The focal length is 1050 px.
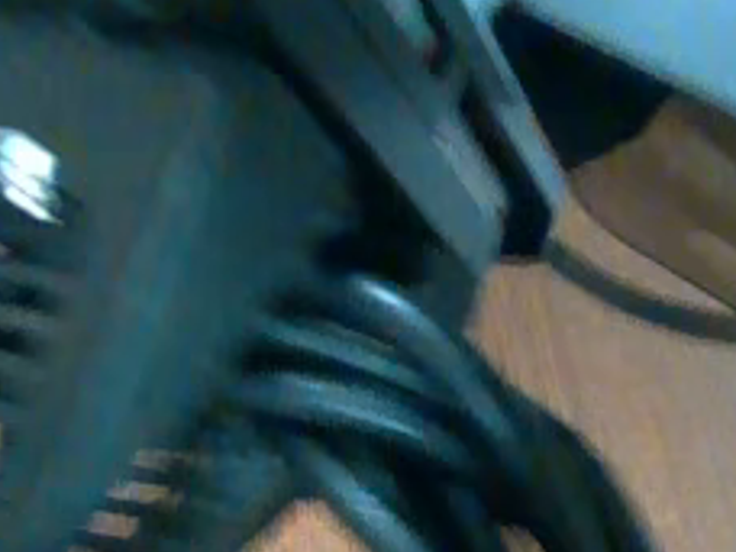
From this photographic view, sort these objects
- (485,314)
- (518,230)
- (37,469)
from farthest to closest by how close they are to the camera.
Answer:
1. (485,314)
2. (518,230)
3. (37,469)

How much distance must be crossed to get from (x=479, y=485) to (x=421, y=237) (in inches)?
1.19

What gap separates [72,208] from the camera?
0.326 ft

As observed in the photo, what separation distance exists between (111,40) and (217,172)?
1.6cm

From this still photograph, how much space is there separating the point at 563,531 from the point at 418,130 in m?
0.047

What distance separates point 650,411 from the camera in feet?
1.643

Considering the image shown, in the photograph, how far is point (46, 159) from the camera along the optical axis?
0.333 feet

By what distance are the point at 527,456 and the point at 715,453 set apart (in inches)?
16.75

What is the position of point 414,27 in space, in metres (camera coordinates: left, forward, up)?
(-0.005, 0.117, 0.027)

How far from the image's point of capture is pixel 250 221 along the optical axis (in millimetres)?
101

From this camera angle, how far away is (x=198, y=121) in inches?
3.69

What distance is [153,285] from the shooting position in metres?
0.095

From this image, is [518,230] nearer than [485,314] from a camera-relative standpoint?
Yes

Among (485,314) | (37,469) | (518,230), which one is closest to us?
(37,469)

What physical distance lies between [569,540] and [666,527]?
39.0cm

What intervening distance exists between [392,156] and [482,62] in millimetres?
22

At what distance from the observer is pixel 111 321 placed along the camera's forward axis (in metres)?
0.095

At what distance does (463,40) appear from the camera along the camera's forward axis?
124 millimetres

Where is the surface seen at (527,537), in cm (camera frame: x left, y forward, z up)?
(-1.8, 11.4, -2.9)

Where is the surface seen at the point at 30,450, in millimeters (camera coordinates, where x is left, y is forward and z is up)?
(32, 99, -17)

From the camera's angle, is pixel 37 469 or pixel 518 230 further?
pixel 518 230

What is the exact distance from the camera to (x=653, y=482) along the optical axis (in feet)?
1.585
